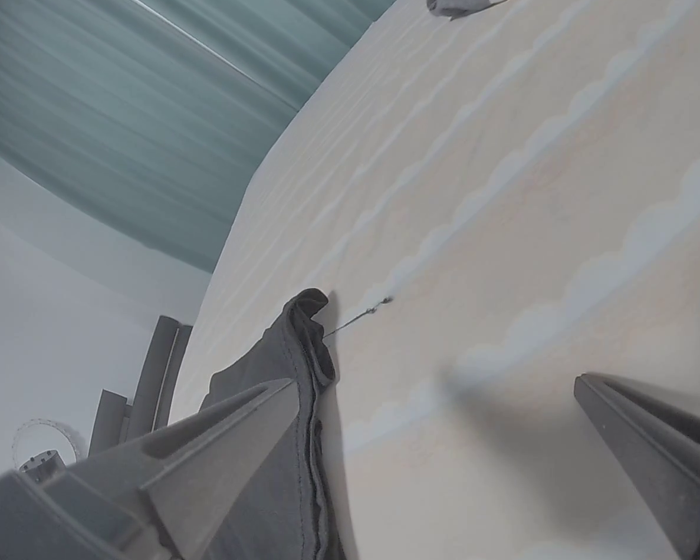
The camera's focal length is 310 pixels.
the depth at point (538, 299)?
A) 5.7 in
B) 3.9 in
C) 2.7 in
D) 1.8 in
B
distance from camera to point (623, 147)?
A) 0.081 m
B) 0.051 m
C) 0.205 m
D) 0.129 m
A
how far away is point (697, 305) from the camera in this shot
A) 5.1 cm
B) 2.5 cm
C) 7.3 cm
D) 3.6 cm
A
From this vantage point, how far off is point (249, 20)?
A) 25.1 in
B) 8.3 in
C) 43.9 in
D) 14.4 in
C
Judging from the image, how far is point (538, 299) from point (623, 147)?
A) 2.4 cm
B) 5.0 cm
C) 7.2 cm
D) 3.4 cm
C
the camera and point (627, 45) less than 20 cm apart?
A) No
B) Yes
B
